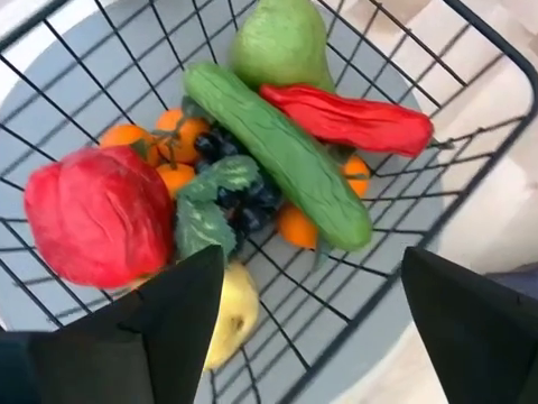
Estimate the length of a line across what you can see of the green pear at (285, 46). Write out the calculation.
Actual size ≈ 6.7 cm
Endpoints: (232, 46), (325, 46)
Size in the image = 325 − 232 = 93 px
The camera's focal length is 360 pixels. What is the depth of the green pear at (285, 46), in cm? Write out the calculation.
Distance from the camera = focal length × actual size ÷ size in the image = 360 × 6.7 ÷ 93 = 25.9 cm
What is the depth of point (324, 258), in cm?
28.5
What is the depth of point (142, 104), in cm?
30.5
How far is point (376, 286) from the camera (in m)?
0.289
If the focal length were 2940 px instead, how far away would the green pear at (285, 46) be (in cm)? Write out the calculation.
Distance from the camera = focal length × actual size ÷ size in the image = 2940 × 6.7 ÷ 93 = 211.8 cm
